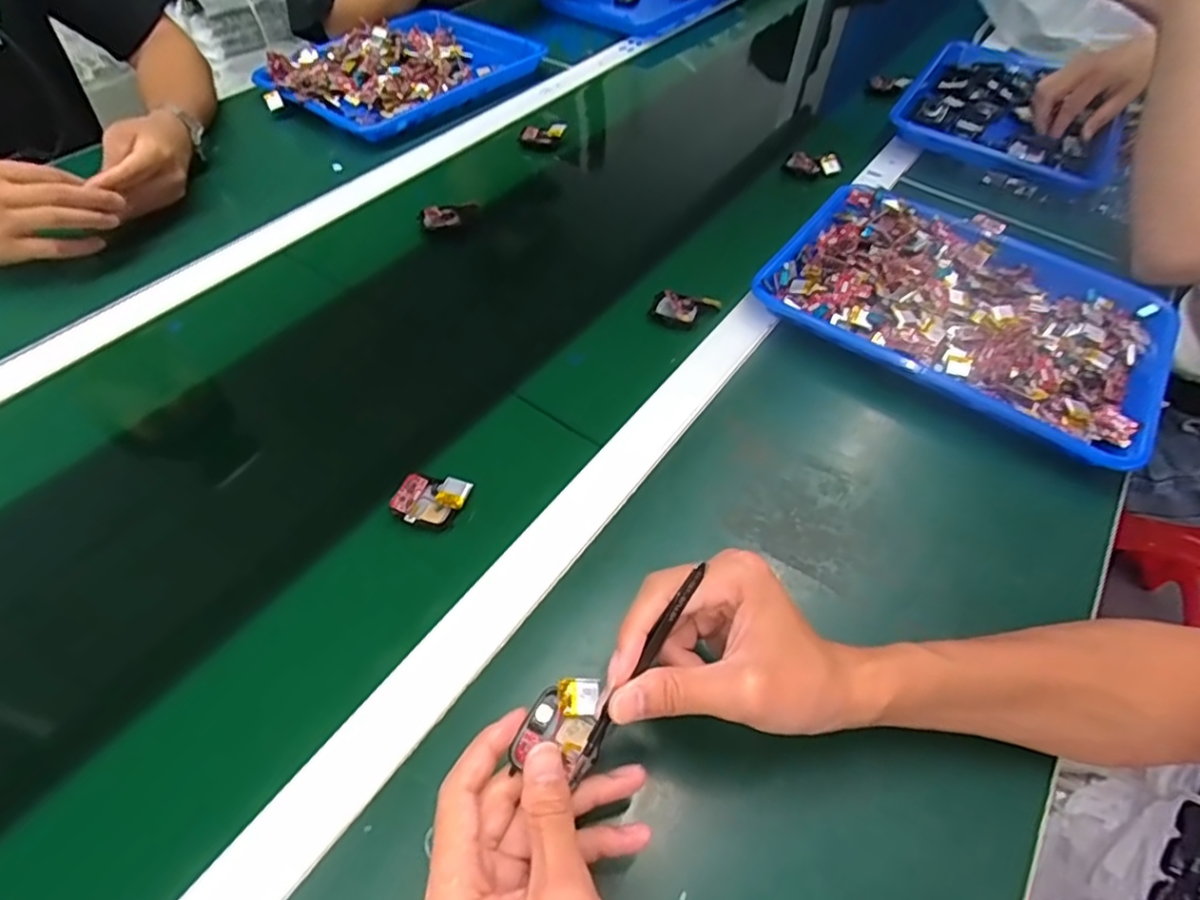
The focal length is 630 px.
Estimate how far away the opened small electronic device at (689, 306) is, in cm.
58.3
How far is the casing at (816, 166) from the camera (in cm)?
75.0
